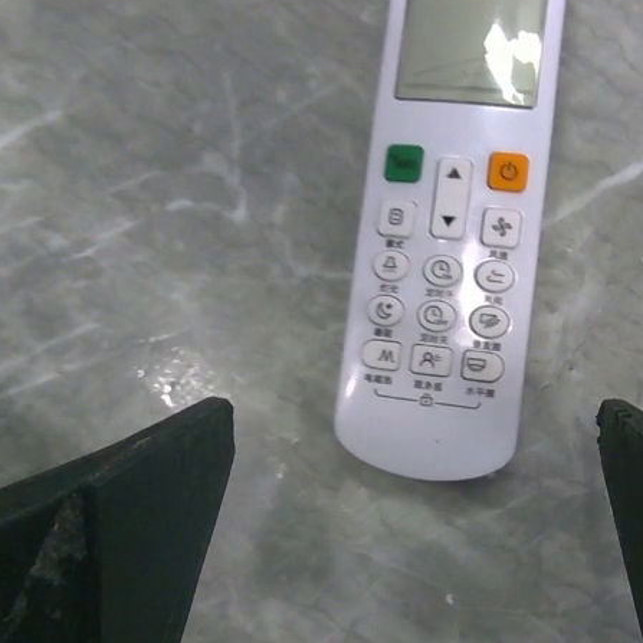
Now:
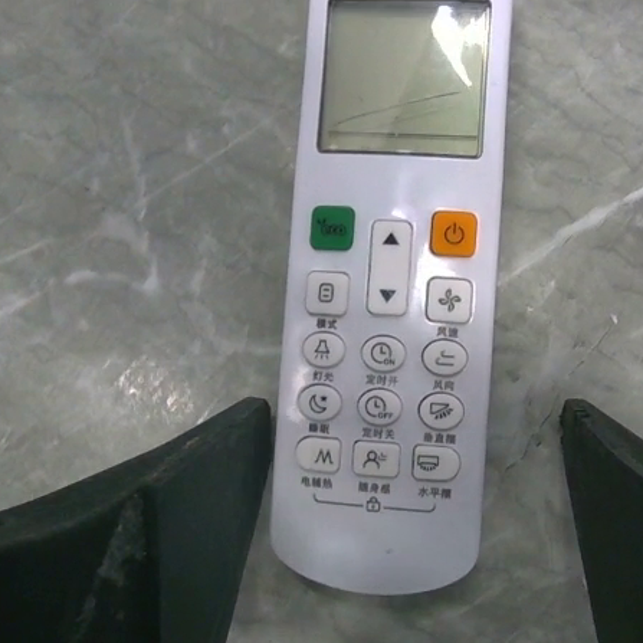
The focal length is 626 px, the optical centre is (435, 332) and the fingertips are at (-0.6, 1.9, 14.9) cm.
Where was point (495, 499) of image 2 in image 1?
[531, 414]
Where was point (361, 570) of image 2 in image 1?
[412, 456]
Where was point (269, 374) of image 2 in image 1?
[337, 295]
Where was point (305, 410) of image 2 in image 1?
[372, 316]
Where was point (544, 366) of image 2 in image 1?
[579, 300]
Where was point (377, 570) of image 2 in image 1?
[426, 457]
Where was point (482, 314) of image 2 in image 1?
[529, 241]
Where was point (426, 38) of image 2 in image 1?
[492, 7]
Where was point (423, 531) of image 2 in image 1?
[468, 425]
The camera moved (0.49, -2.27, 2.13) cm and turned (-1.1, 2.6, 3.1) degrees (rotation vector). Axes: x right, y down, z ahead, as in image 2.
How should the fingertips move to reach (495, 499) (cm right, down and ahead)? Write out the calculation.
In image 1: (531, 414)
Lens distortion: small
Without the rotation = (531, 414) rotated by (1.1, -2.6, -3.1) degrees = (506, 397)
Shift in y = 397 - 499 = -102 px
Pixels from centre = 397 - 332 = 65 px
Depth = (focal length · move down - pixels from centre · move ahead) / shift = (626 · (-2.27) - 65 · 2.13) / (-102) = (-1421.02 - 138.45) / (-102) = -1559.47 / (-102) = 15.3 cm
Right of the camera = (x - centre x) · depth / focal length = (495 - 435) · 15.3 / 626 = 1.5 cm
Down from the camera = (y - centre y) · depth / focal length = (499 - 332) · 15.3 / 626 = 4.1 cm
Offset = (right, down, depth) - fingertips = (1.5, 4.1, 15.3) - (-0.6, 1.9, 14.9) = (2.1, 2.2, 0.4) cm
Would the fingertips close on that exact spot? maybe
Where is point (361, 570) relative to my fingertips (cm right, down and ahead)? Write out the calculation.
In image 1: (412, 456)
Lens distortion: small
Without the rotation = (412, 456) rotated by (1.1, -2.6, -3.1) degrees = (390, 446)
Shift in y = 446 - 570 = -124 px
Pixels from centre = 446 - 332 = 114 px
Depth = (focal length · move down - pixels from centre · move ahead) / shift = (626 · (-2.27) - 114 · 2.13) / (-124) = (-1421.02 - 242.82) / (-124) = -1663.84 / (-124) = 13.4 cm
Right of the camera = (x - centre x) · depth / focal length = (361 - 435) · 13.4 / 626 = -1.6 cm
Down from the camera = (y - centre y) · depth / focal length = (570 - 332) · 13.4 / 626 = 5.1 cm
Offset = (right, down, depth) - fingertips = (-1.6, 5.1, 13.4) - (-0.6, 1.9, 14.9) = (-1.0, 3.2, -1.5) cm
Would the fingertips close on that exact spot? maybe
